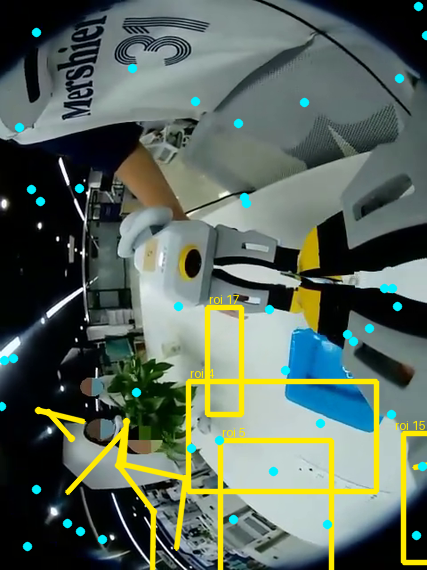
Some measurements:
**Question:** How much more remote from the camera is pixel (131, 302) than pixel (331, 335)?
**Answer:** Close to 580.3 cm.

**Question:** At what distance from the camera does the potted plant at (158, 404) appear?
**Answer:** I'd estimate 40.6 cm.

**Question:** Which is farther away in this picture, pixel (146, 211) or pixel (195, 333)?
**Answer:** Pixel (195, 333) is further.

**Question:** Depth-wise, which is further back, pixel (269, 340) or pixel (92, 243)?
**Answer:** Probably pixel (92, 243).

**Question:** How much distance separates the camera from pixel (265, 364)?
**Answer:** Depth: 35.7 cm.

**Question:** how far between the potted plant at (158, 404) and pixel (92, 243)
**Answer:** 628.8 cm

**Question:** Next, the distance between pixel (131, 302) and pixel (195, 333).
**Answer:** ~592.9 cm

